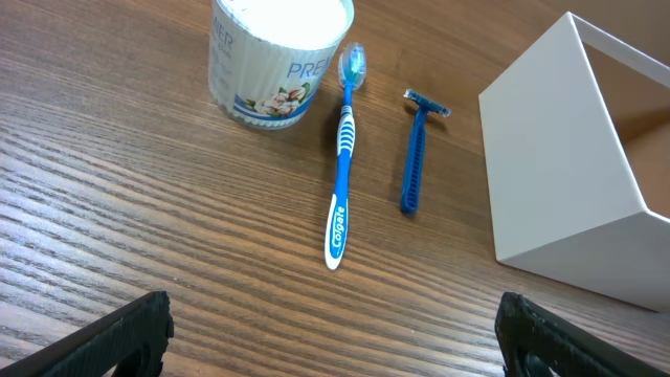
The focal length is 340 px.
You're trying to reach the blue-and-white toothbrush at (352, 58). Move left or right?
From what I can see, right.
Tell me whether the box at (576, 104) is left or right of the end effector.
My answer: right.
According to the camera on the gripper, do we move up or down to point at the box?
Camera frame says up.
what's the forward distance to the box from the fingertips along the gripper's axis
About 166 mm along the axis.
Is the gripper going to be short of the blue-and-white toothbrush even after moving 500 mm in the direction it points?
no
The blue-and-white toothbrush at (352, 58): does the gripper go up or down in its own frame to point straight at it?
You'd move up.
